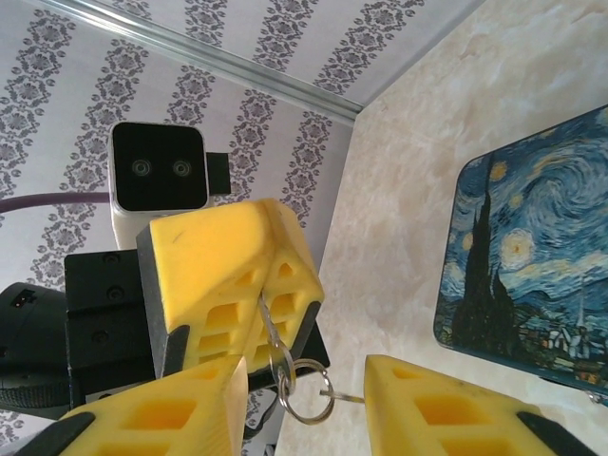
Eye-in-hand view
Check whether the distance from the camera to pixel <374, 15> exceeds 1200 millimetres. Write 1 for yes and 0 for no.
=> 0
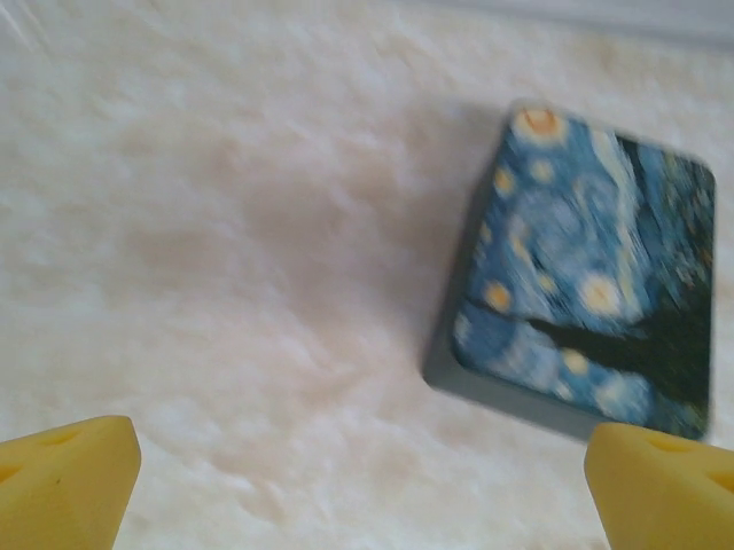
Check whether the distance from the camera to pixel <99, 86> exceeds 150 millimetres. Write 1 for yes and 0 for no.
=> 1
